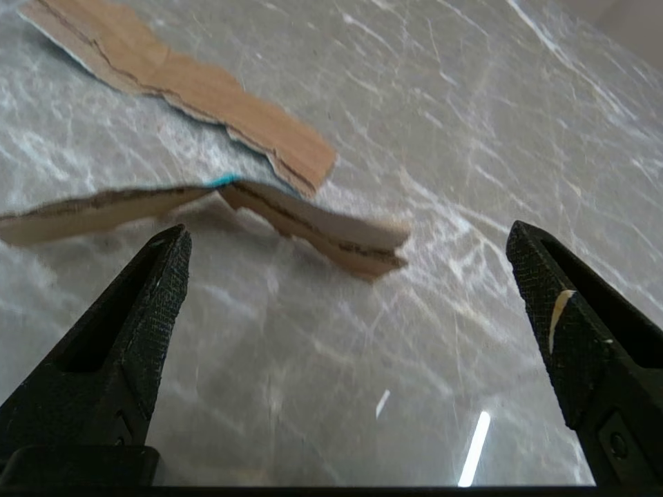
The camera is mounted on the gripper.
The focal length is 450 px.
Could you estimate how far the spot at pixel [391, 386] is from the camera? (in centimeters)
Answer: roughly 15.5 centimeters
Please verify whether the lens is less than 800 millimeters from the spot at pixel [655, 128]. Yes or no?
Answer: yes
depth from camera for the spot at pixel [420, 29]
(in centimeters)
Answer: roughly 28.3 centimeters
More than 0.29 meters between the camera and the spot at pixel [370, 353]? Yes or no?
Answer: no
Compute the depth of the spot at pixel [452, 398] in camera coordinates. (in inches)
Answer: roughly 6.3 inches
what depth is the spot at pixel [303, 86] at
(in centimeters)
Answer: roughly 21.6 centimeters
